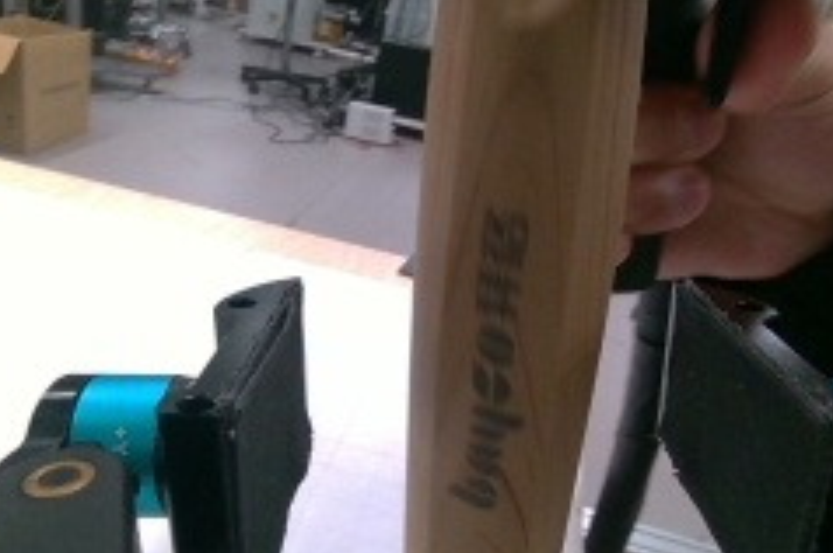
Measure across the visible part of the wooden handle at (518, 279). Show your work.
Actual size ≈ 2.3 cm
Opposite edges: (419, 271), (611, 287)
Apparent size = √((611 - 419)² + (287 - 271)²) = 193 px
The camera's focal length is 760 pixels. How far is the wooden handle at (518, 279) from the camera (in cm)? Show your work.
Distance from the camera = focal length × actual size / apparent size = 760 × 2.3 / 193 = 9.1 cm
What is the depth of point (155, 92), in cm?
340.9
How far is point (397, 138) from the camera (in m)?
3.491
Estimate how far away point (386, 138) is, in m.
3.354
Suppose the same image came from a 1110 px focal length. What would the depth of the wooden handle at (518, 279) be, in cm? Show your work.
Distance from the camera = focal length × actual size / apparent size = 1110 × 2.3 / 193 = 13.2 cm
